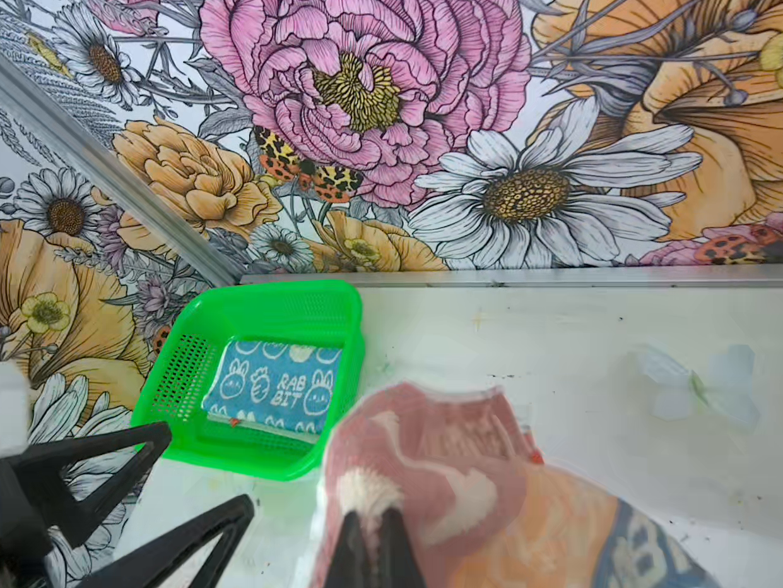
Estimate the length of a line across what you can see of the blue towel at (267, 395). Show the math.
Real size ≈ 13.1 cm
Edge pixels: (261, 429), (279, 343)
Size in the image = sqrt((279 - 261)^2 + (429 - 343)^2) = 88 px
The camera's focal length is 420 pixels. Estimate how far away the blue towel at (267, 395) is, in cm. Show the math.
Depth = focal length * real size / size in the image = 420 * 13.1 / 88 = 62.5 cm
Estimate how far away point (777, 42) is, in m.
0.321
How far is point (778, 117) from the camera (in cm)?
36.4
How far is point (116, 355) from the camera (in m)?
0.734
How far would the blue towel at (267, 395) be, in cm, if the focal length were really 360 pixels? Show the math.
Depth = focal length * real size / size in the image = 360 * 13.1 / 88 = 53.6 cm
